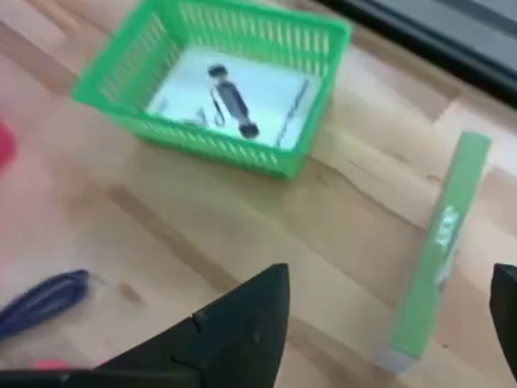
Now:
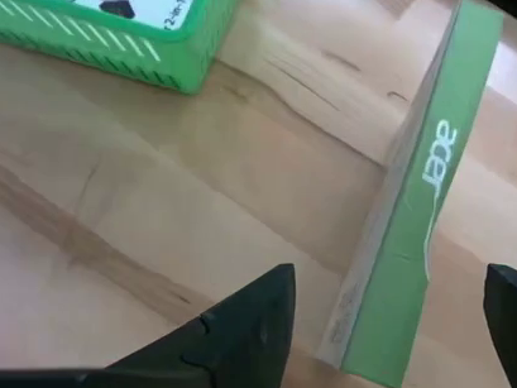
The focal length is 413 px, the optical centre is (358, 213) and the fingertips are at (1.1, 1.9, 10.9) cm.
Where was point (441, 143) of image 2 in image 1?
[448, 220]
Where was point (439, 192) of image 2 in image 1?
[445, 249]
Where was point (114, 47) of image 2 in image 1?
[250, 157]
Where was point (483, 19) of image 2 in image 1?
[475, 140]
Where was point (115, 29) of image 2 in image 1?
[255, 148]
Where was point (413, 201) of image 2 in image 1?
[430, 254]
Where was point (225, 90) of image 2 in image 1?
[313, 177]
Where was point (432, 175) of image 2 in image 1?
[442, 239]
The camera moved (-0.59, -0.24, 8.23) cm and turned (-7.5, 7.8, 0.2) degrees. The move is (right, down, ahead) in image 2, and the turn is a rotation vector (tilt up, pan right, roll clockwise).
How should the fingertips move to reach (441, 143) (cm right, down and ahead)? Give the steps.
In image 1: (448, 220)
Lens distortion: small
Without the rotation = (448, 220) rotated by (7.5, -7.8, -0.2) degrees = (391, 166)
Parallax in x = 391 − 441 = -50 px
Pixels from centre = 391 − 358 = 33 px
Depth = (focal length × move right − pixels from centre × move ahead) ÷ parallax = (413 × (-0.59) − 33 × 8.23) ÷ (-50) = (-243.67 − 271.59) ÷ (-50) = -515.26 ÷ (-50) = 10.3 cm
Right of the camera = (x − centre x) × depth ÷ focal length = (441 − 358) × 10.3 ÷ 413 = 2.1 cm
Down from the camera = (y − centre y) × depth ÷ focal length = (143 − 213) × 10.3 ÷ 413 = -1.7 cm
From the fingertips = (right, down, depth) − fingertips = (2.1, -1.7, 10.3) − (1.1, 1.9, 10.9) = (1.0, -3.6, -0.6) cm
Between the fingers? no
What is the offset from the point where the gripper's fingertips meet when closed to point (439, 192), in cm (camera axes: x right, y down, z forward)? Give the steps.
In image 1: (445, 249)
Lens distortion: small
Without the rotation = (445, 249) rotated by (7.5, -7.8, -0.2) degrees = (387, 194)
Parallax in x = 387 − 439 = -52 px
Pixels from centre = 387 − 358 = 29 px
Depth = (focal length × move right − pixels from centre × move ahead) ÷ parallax = (413 × (-0.59) − 29 × 8.23) ÷ (-52) = (-243.67 − 238.67) ÷ (-52) = -482.34 ÷ (-52) = 9.3 cm
Right of the camera = (x − centre x) × depth ÷ focal length = (439 − 358) × 9.3 ÷ 413 = 1.8 cm
Down from the camera = (y − centre y) × depth ÷ focal length = (192 − 213) × 9.3 ÷ 413 = -0.5 cm
From the fingertips = (right, down, depth) − fingertips = (1.8, -0.5, 9.3) − (1.1, 1.9, 10.9) = (0.7, -2.4, -1.6) cm
Between the fingers? no
